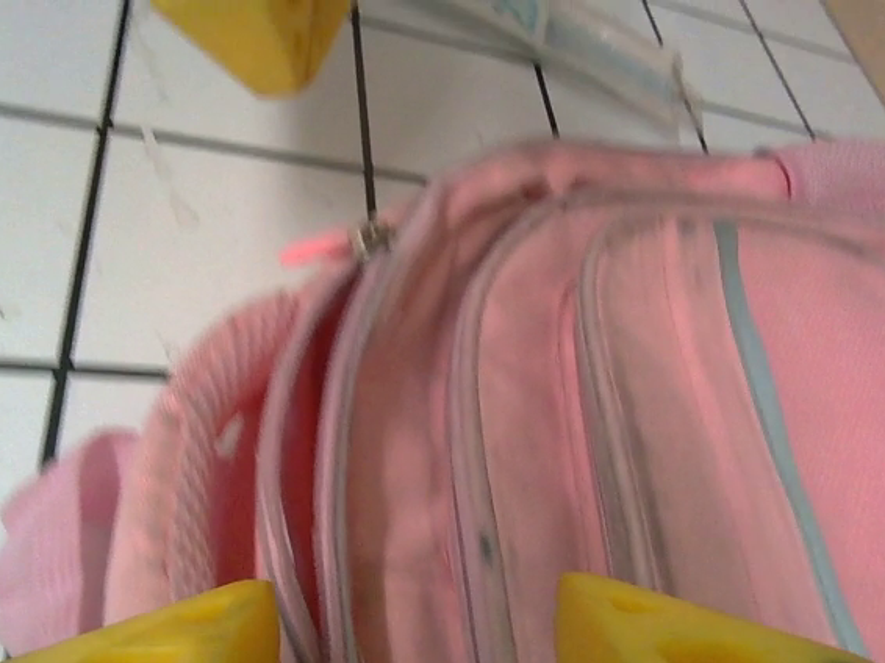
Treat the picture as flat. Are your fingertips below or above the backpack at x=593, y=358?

Below.

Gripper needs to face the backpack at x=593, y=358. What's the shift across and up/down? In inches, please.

Right by 1.8 in, up by 0.3 in.

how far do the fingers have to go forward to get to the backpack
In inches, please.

Around 3.0 in.

